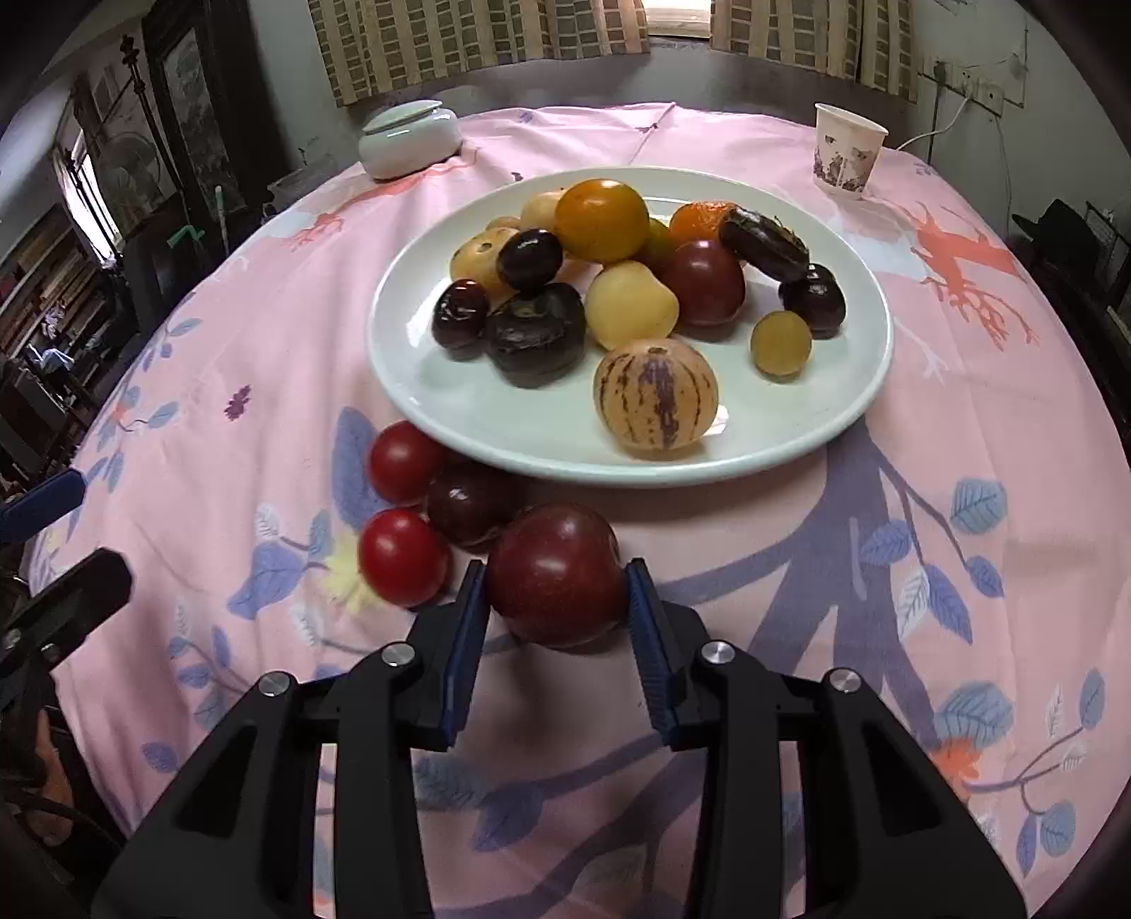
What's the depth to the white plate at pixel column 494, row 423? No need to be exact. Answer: 17 centimetres
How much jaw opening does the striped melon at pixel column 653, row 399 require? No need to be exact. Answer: 4 centimetres
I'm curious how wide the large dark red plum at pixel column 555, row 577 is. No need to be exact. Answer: 4 centimetres
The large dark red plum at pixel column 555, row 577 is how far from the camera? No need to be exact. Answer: 10 centimetres
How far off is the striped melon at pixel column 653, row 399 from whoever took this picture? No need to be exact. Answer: 12 centimetres
